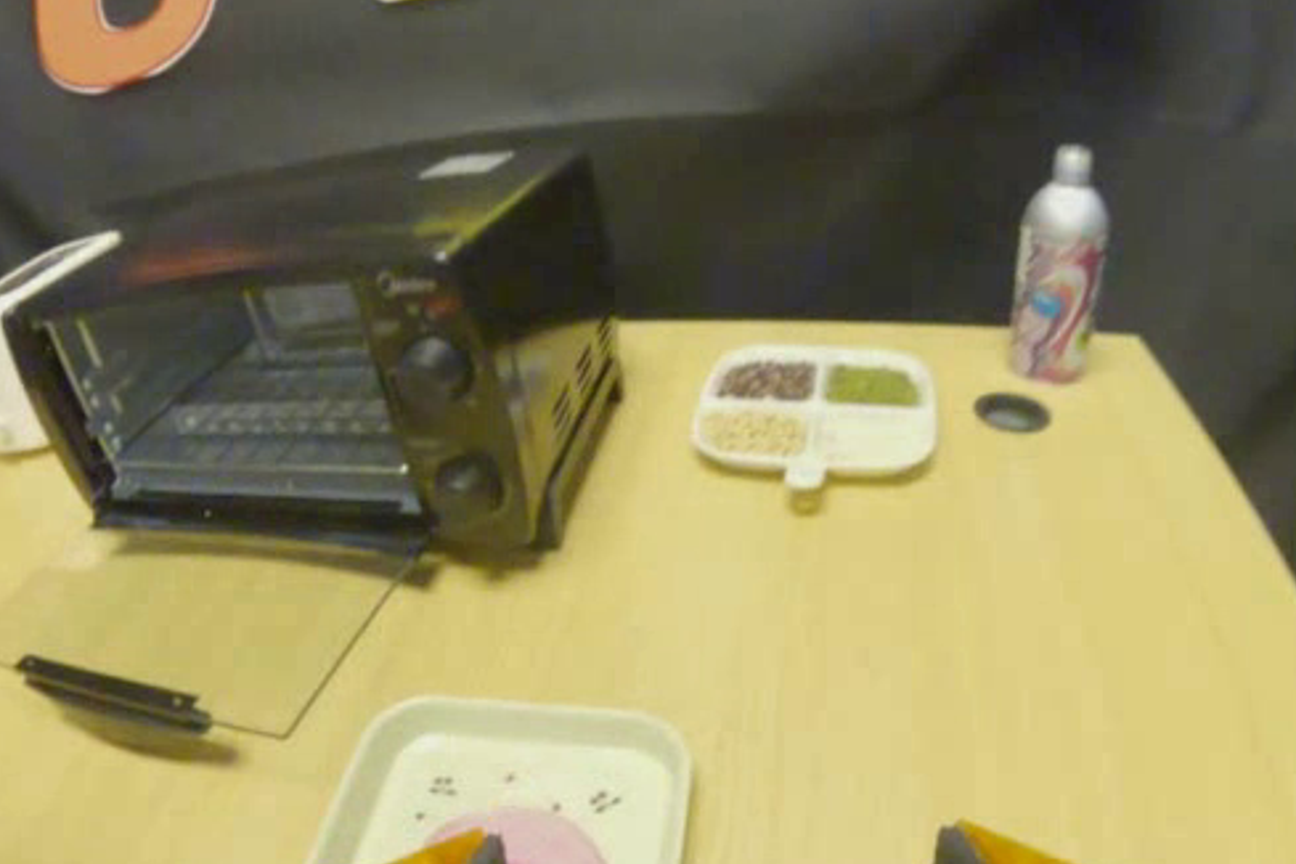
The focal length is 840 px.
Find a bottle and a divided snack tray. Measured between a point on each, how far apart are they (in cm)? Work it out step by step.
Bottle: at (1072, 223), depth: about 51.6 cm
Divided snack tray: at (799, 414), depth: about 54.4 cm
Offset in the image plane: about 24.9 cm
Depth offset = 54.4 - 51.6 = 2.8 cm
Total distance = sqrt(offset in the image plane^2 + depth offset^2) = sqrt(24.9^2 + 2.8^2) = 25.1 cm
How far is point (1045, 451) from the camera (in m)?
0.514
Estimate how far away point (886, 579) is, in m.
0.425
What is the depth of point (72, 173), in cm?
70.6
